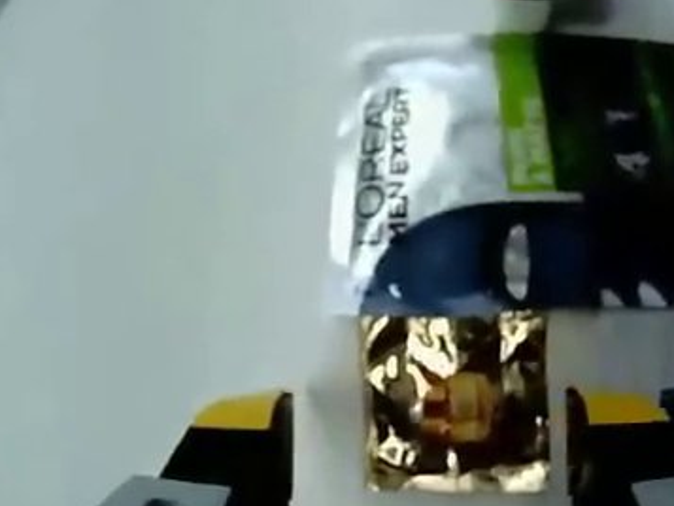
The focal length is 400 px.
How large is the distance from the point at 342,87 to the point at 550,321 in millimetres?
125

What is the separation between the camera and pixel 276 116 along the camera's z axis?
17.0cm

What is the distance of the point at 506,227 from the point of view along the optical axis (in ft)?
0.42

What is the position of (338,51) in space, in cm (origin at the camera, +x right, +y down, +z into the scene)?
(-0.2, -9.2, 16.8)

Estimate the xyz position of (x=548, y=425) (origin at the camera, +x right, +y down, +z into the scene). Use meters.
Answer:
(0.067, 0.060, 0.112)

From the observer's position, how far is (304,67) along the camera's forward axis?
172 millimetres

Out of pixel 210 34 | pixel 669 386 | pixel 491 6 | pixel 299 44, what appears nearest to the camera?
pixel 669 386

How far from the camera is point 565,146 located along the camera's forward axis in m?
0.12

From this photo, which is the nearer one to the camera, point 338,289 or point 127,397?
point 338,289

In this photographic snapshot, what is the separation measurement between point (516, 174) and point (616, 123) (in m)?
0.05

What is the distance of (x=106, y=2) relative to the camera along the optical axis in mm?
273

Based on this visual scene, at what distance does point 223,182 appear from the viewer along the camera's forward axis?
172mm

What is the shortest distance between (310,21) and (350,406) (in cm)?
17.7

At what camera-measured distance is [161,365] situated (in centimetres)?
16.4

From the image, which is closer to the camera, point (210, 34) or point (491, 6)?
point (491, 6)

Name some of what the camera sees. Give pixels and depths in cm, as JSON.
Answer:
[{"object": "gold foil sachet", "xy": [457, 401], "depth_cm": 12.3}, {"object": "white worktop", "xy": [133, 193], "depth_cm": 19.1}]

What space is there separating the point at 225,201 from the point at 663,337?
181 mm

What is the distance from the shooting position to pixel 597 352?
111 mm
